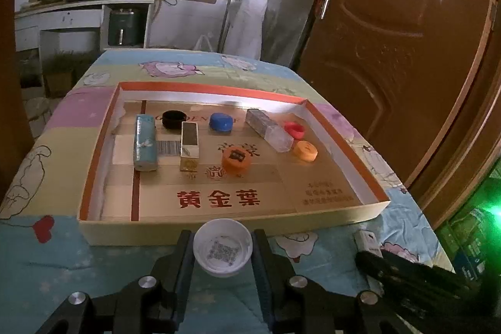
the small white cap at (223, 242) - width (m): 0.03
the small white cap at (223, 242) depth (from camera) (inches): 5
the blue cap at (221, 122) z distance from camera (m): 0.29
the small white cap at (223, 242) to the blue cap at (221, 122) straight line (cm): 20
